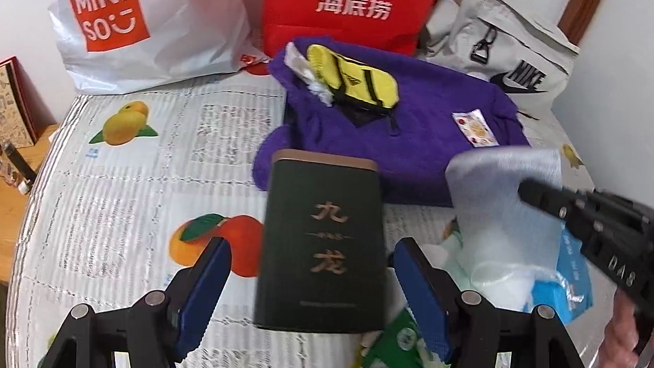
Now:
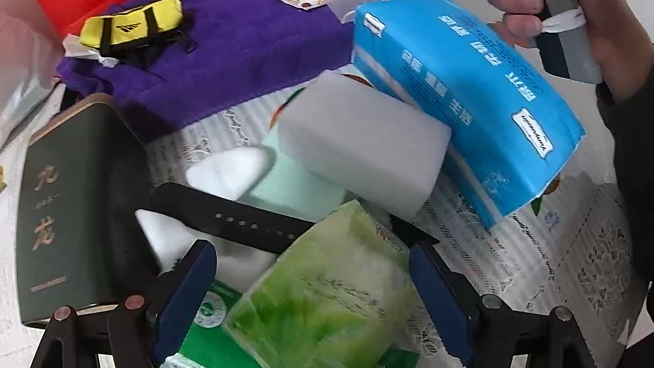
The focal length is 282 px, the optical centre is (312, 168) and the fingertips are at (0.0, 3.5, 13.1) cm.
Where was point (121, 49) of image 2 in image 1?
[349, 101]
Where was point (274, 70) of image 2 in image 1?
[448, 191]
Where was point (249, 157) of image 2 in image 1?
[444, 256]
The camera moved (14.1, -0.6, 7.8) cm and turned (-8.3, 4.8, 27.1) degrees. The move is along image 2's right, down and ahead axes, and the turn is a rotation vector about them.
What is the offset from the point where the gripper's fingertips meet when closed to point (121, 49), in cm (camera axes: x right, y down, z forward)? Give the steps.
Match in image 1: (349, 101)
Lens distortion: too large to triangulate
Depth ≈ 19.2 cm
Right of the camera ≈ -17.1 cm
Down from the camera ≈ -10.7 cm
Offset = (right, down, depth) - fingertips = (-17.1, -10.7, 19.2) - (0.0, 3.5, 13.1) = (-17.1, -14.2, 6.1) cm
Between the fingers? no
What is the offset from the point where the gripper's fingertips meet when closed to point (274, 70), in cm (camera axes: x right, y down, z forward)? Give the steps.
Match in image 1: (448, 191)
Lens distortion: too large to triangulate
Depth ≈ 18.3 cm
Right of the camera ≈ -2.6 cm
Down from the camera ≈ -6.7 cm
Offset = (right, down, depth) - fingertips = (-2.6, -6.7, 18.3) - (0.0, 3.5, 13.1) = (-2.6, -10.2, 5.2) cm
Between the fingers? no
